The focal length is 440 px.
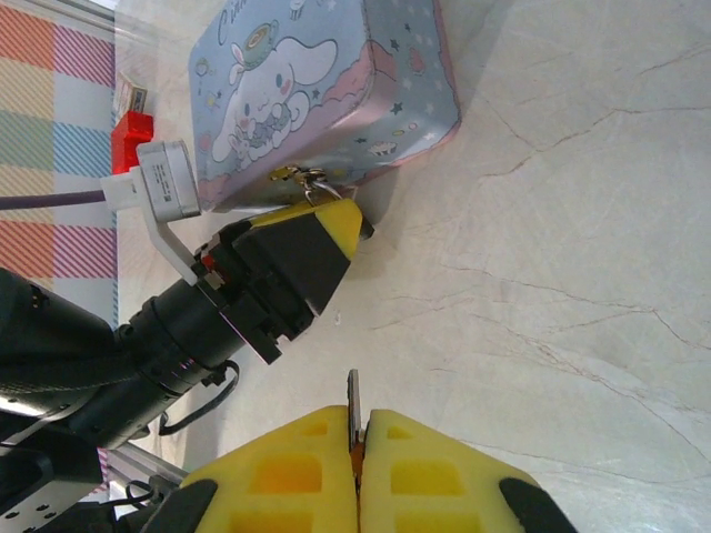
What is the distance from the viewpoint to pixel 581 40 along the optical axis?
19.7 centimetres

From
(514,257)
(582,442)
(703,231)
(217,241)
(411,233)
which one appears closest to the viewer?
(703,231)

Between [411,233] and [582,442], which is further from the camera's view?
[411,233]

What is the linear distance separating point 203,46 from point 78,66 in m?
0.612

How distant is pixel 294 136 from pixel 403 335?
5.23 inches

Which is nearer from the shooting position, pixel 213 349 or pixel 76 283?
pixel 213 349

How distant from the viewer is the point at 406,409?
266 mm

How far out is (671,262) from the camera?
0.561 feet

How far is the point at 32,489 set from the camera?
8.98 inches

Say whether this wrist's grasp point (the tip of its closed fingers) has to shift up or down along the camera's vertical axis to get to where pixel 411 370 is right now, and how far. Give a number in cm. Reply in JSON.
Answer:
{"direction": "down", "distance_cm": 2.6}

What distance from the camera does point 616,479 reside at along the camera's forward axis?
7.21 inches

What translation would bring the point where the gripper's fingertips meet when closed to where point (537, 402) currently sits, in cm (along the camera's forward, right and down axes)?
(11.5, 8.8, 2.9)

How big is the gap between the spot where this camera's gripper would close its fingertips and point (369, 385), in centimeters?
20.0

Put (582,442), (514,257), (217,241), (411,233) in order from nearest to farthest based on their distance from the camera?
(582,442)
(514,257)
(217,241)
(411,233)

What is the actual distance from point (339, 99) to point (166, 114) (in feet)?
1.422

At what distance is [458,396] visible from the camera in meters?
0.239

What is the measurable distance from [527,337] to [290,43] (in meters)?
0.195

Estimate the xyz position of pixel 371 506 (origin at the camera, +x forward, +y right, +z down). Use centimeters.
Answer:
(5.8, 0.3, 3.2)

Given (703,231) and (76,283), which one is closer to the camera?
(703,231)

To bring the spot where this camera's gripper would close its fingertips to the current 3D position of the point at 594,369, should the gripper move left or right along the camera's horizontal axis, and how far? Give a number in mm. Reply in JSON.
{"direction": "right", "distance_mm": 106}

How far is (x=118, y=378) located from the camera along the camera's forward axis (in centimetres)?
22.5

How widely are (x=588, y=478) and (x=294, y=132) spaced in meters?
0.214

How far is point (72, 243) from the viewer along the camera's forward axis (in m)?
0.711

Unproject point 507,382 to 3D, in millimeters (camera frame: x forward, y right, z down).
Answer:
(219, 79, 58)

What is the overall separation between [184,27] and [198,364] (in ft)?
1.476

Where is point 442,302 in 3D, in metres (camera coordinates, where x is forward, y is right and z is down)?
(0.248, 0.052, 0.020)

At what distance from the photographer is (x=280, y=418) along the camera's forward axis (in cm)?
35.9
